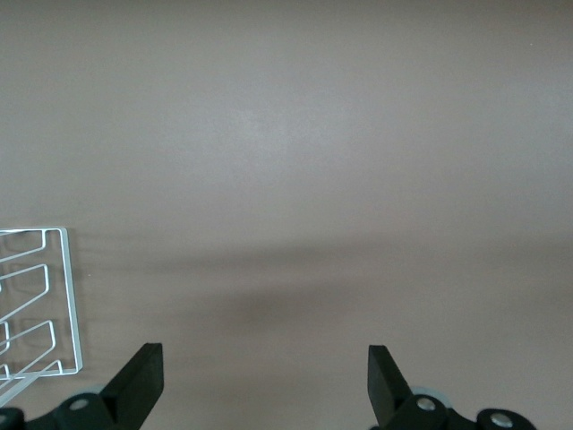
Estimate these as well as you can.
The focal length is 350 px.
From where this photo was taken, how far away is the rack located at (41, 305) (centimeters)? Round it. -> Approx. 53 cm.
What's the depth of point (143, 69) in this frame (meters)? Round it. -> Approx. 0.50 m.
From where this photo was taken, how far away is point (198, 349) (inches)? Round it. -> Approx. 22 in.
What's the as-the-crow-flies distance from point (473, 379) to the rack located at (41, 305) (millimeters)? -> Approx. 704 mm.
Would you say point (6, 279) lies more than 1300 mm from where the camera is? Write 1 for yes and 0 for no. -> 0
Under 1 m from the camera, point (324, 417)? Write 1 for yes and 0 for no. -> 1
